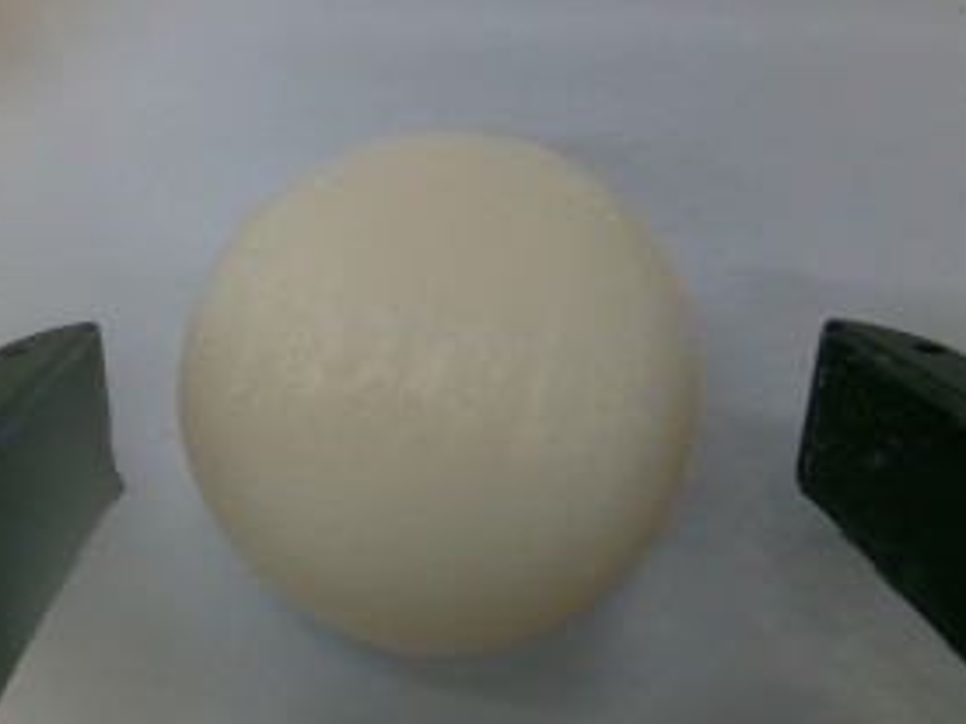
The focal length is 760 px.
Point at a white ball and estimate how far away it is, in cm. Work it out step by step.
Position in the image: (439, 389)
Opposite edges: (180, 395), (694, 395)
Apparent size = 694 − 180 = 514 px
Actual size ≈ 6.3 cm
Distance = focal length × actual size ÷ apparent size = 760 × 6.3 ÷ 514 = 9.3 cm
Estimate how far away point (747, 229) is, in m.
0.124
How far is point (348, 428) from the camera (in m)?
0.089
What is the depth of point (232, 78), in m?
0.159
